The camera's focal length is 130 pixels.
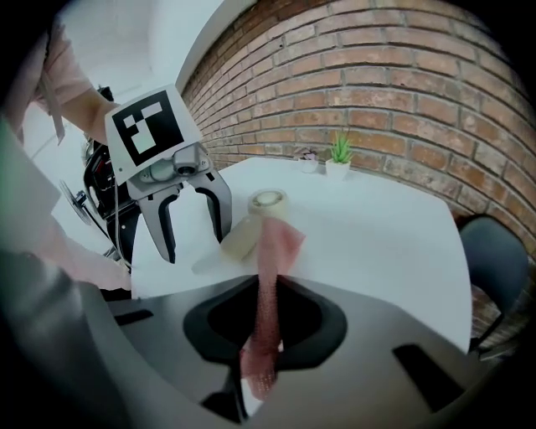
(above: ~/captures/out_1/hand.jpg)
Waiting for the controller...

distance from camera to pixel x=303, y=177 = 0.35 m
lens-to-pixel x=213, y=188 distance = 0.16 m
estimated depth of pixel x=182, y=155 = 0.10 m
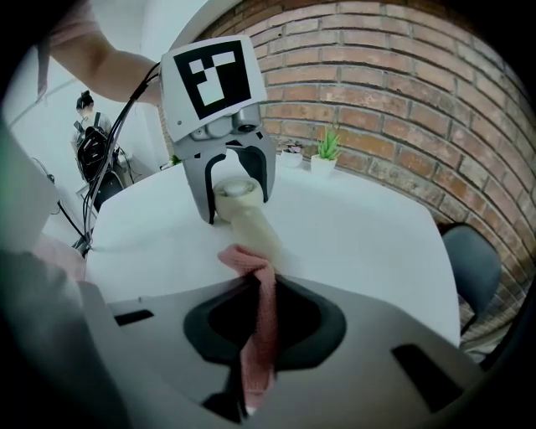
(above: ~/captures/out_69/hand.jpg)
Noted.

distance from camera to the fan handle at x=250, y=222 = 0.13 m
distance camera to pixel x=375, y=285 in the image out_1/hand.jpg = 0.10 m
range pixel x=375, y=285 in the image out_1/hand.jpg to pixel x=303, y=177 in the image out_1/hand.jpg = 0.30 m
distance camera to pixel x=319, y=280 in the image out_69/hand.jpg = 0.11 m
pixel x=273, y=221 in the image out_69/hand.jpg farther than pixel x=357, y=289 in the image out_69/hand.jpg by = 0.08 m
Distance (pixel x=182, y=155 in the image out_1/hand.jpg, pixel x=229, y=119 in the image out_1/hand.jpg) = 0.71 m
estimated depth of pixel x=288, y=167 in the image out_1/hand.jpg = 0.43 m
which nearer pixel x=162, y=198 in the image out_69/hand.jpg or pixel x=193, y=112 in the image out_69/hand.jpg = pixel x=193, y=112 in the image out_69/hand.jpg
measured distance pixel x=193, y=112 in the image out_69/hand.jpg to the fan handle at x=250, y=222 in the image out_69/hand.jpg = 0.11 m
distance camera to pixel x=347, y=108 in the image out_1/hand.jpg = 0.26 m
